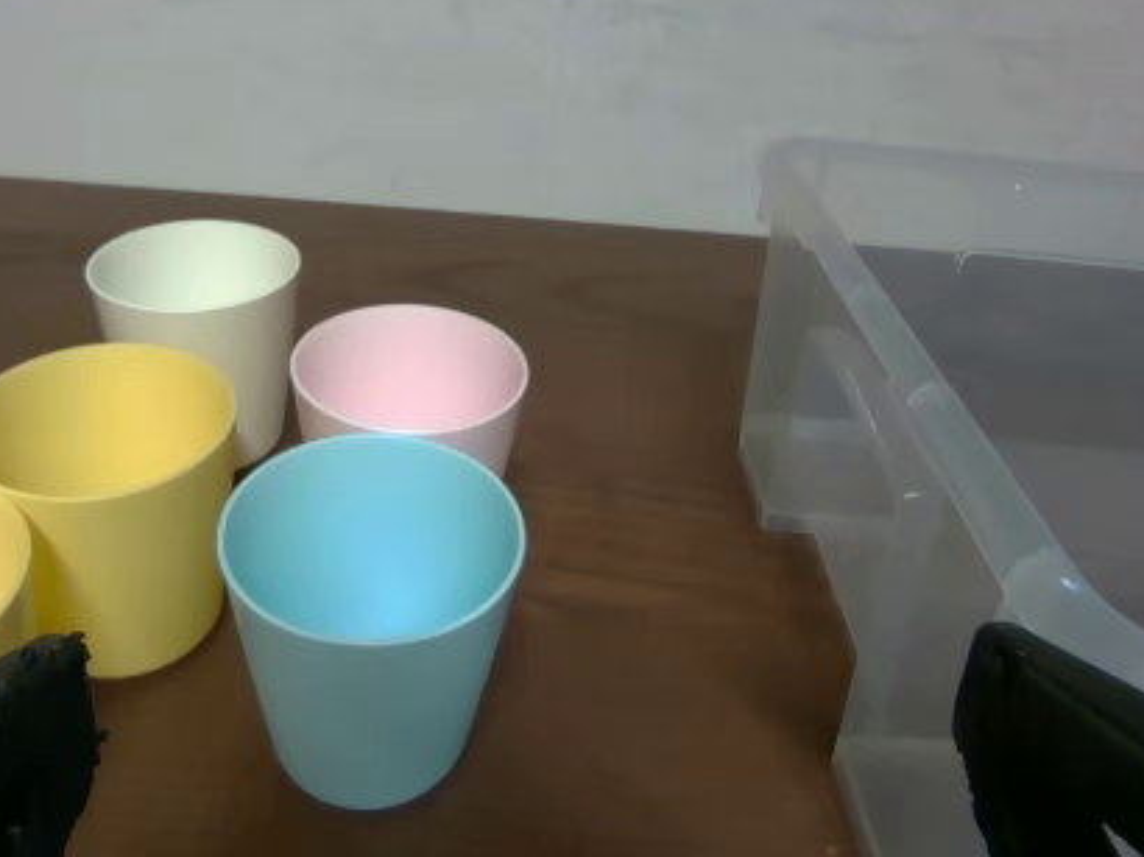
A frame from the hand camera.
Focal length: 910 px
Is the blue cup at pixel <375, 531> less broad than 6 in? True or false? True
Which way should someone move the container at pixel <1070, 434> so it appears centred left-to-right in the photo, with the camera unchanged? Left
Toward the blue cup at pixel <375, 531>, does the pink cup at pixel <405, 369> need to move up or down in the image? Down
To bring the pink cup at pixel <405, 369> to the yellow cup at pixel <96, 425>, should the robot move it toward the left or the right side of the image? Left
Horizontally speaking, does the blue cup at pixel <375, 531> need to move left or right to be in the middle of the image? Right
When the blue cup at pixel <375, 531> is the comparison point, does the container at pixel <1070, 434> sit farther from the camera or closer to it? Farther
